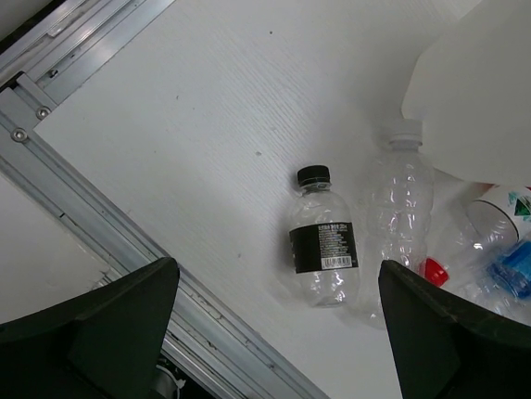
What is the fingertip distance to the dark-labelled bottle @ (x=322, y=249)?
17.9 centimeters.

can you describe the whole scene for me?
two dark gripper fingers reach in from the bottom over a pale work surface. clear bottles lie toward the right, with a cluster of red, blue and white items at the right edge and a big white shape in the upper right corner. silver metal rails run along the left side and down toward the bottom.

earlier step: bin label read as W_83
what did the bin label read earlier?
W_83

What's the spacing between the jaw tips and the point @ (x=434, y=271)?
Looks like 27.8 centimeters.

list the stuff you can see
clear plastic bottles, a printed white cylinder, something red, a white sheet-like object, metal rails, dark gripper fingers

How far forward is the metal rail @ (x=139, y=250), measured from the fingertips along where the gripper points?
12.1 centimeters forward.

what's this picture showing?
a gripper's view down onto a pale surface with some clear plastic bottles and other items lying on it, next to metal rails.

